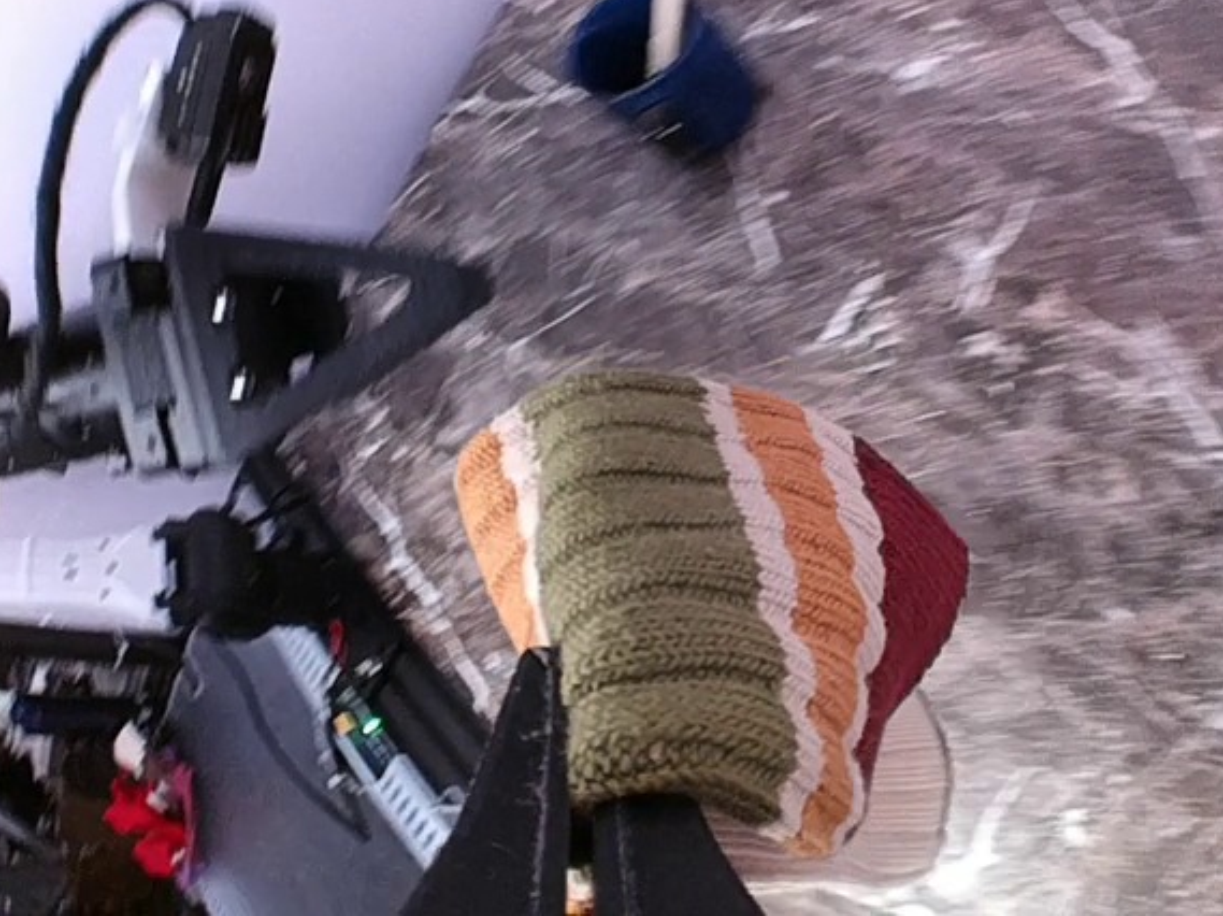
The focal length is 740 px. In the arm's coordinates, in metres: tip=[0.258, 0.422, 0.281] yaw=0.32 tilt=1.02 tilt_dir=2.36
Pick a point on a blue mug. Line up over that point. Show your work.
Blue mug: pixel (693, 108)
Going straight down, the gripper lands at: (948, 599)
Error right in the image: about -0.091 m
Error up in the image: about 0.256 m
Image right, in the arm's axes = (cos(yaw), sin(yaw)) = (cos(0.32), sin(0.32)) = (0.949, 0.315)
Image up, in the arm's axes = (-sin(yaw), cos(yaw)) = (-0.315, 0.949)
Move = error right * image right + error up * image up = -0.091 * (0.949, 0.315) + 0.256 * (-0.315, 0.949) = (-0.167, 0.214) m
Goal = tip + move = (0.258, 0.422) + (-0.167, 0.214) = (0.091, 0.636) m
Length of the move = sqrt((-0.167)^2 + 0.214^2) = 0.271 m
Lined up to begin with (within 0.02 m)? 0.271 >= 0.02, so no
